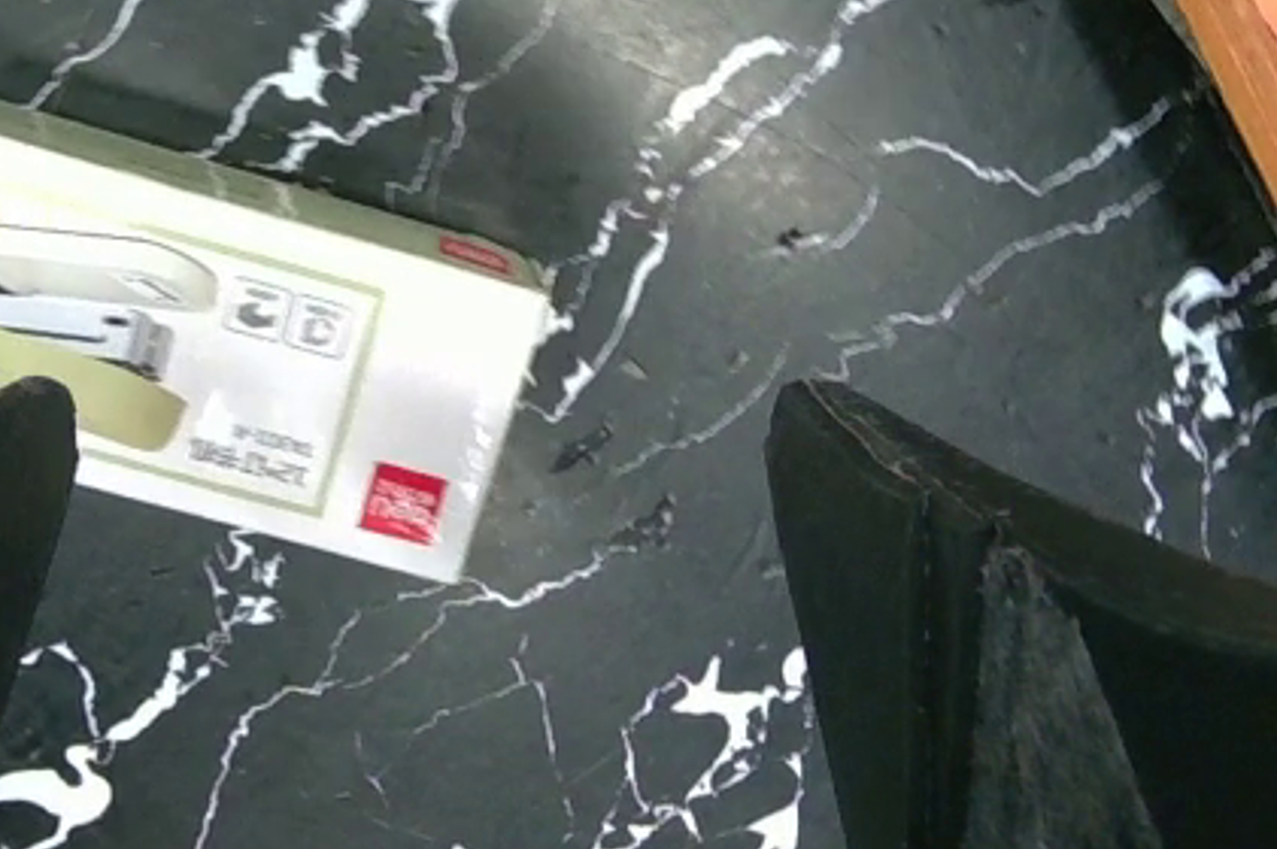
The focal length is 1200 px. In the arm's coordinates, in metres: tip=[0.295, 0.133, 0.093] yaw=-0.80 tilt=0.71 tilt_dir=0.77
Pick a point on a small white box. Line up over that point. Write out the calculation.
Small white box: pixel (289, 362)
Going straight down, the gripper lands at: (425, 324)
Gap right in the image ≈ -0.023 m
Gap up in the image ≈ -0.006 m
Image right, in the arm's axes = (cos(yaw), sin(yaw)) = (cos(-0.80), sin(-0.80)) = (0.697, -0.717)
Image up, in the arm's axes = (-sin(yaw), cos(yaw)) = (0.717, 0.697)
Move = gap right × image right + gap up × image up = -0.023 × (0.697, -0.717) + (-0.006) × (0.717, 0.697) = (-0.020, 0.012) m
New position = tip + move = (0.295, 0.133) + (-0.020, 0.012) = (0.275, 0.145) m
Length of the move = √((-0.020)² + 0.012²) = 0.023 m
Lined up already (within 0.02 m)? 0.023 ≥ 0.02, so no
